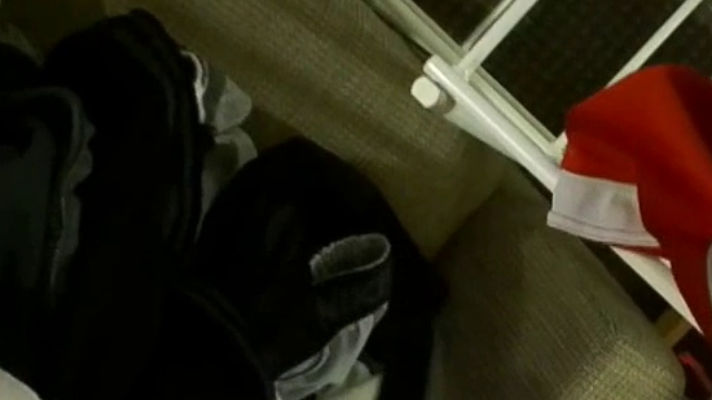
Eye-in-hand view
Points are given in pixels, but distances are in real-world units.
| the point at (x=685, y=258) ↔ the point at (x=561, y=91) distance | 101.2 centimetres |
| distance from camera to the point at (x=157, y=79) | 66.0 centimetres |
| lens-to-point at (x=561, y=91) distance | 134.7 centimetres |
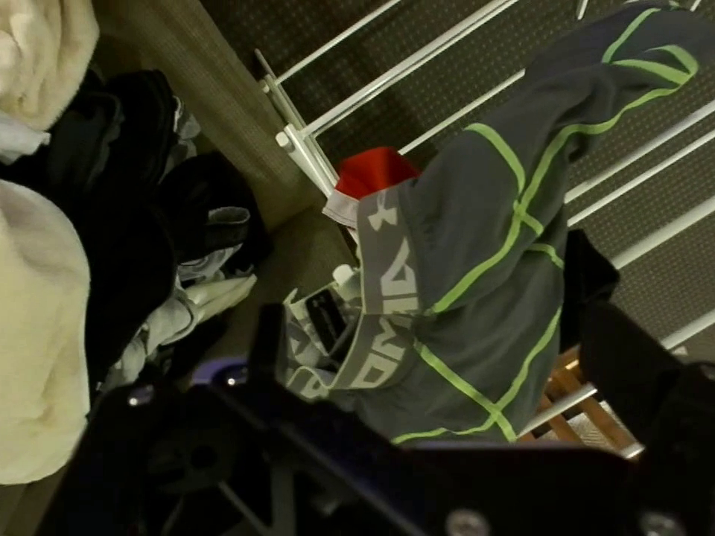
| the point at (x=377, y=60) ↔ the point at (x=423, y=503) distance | 140.6 centimetres |
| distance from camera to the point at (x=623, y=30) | 39.9 centimetres |
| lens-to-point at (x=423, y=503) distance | 7.3 centimetres |
